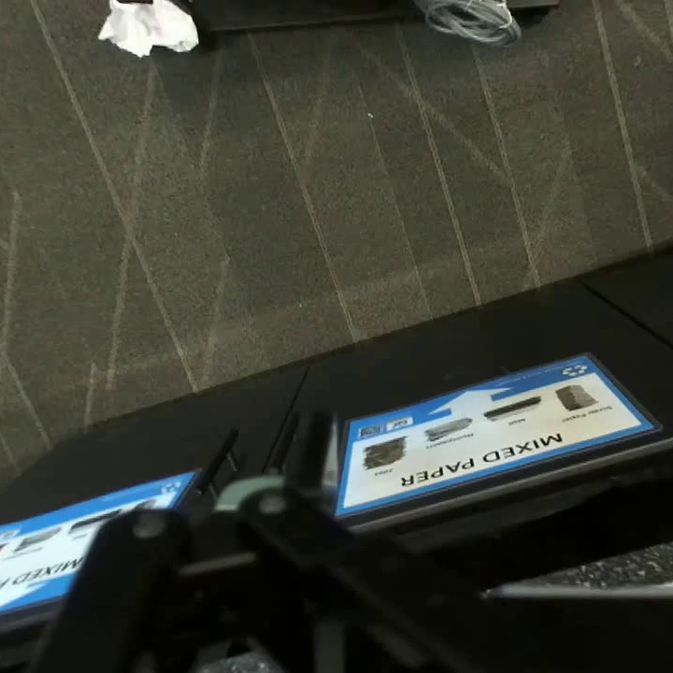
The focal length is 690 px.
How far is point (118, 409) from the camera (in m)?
1.28
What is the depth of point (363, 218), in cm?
117.5
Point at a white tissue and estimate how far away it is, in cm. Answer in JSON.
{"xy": [142, 26], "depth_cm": 103.5}
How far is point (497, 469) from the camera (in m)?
0.58
